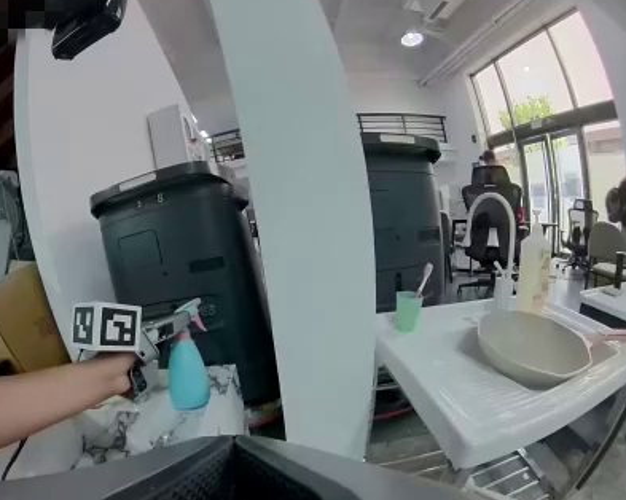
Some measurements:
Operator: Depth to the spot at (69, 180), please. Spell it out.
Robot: Six hundred eighty-nine millimetres.
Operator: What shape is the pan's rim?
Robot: The pan's rim is round.
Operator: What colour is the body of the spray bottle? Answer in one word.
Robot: Blue
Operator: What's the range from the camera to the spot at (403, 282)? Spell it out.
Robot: Eight hundred sixty-four millimetres.
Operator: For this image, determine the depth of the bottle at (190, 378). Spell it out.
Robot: Three hundred forty-three millimetres.
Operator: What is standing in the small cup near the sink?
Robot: a toothbrush
